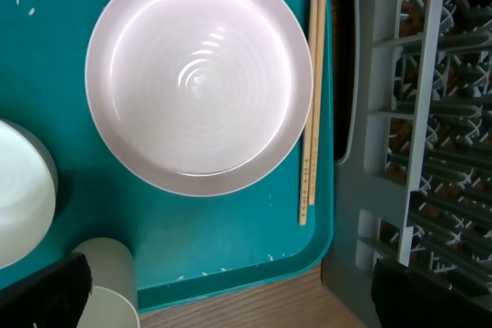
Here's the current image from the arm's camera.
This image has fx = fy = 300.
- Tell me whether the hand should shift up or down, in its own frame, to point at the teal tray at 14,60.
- up
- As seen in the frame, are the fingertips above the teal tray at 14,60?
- no
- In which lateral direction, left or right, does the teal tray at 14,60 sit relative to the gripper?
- left
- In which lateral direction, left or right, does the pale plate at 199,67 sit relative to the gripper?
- left
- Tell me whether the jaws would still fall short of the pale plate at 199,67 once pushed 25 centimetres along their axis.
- no
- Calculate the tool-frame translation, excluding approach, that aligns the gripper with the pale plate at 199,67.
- left: 2.7 centimetres, up: 3.6 centimetres
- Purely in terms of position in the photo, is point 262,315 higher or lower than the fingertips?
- lower
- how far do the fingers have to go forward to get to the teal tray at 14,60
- 16.4 centimetres
